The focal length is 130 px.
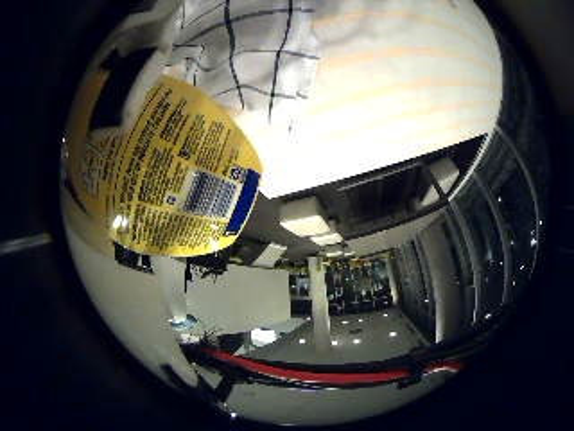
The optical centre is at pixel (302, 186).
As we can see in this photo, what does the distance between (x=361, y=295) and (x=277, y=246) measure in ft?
12.814

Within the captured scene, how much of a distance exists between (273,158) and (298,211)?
1274 mm

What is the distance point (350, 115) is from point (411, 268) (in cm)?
482.2

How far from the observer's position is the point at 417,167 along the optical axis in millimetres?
1274

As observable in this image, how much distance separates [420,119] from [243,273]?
10.431ft

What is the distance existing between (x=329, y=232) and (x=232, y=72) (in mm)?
2362

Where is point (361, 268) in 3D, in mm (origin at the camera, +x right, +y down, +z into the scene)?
(2153, 3392, 4269)

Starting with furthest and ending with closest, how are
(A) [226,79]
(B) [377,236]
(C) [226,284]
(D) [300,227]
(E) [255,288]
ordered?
(E) [255,288] > (C) [226,284] > (D) [300,227] > (B) [377,236] > (A) [226,79]

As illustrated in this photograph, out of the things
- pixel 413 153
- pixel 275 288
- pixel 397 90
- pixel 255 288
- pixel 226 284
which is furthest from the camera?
pixel 275 288

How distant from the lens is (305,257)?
4.640 metres

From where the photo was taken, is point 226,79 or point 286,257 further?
point 286,257

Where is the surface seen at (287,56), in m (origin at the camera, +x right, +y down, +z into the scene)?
(-0.020, -0.144, 0.123)

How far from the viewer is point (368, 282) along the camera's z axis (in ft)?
12.864

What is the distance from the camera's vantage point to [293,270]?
468.6cm

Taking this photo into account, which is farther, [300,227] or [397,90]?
[300,227]

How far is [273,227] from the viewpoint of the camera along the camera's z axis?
2291 mm

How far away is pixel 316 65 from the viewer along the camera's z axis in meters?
0.140

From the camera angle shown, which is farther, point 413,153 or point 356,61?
point 413,153

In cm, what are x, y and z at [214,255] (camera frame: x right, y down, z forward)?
(-70.3, 60.0, 83.2)

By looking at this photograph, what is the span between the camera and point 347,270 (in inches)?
172.91

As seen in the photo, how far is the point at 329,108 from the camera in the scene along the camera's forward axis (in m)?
0.214

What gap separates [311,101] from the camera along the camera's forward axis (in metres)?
0.201

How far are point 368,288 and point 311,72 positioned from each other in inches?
239.58
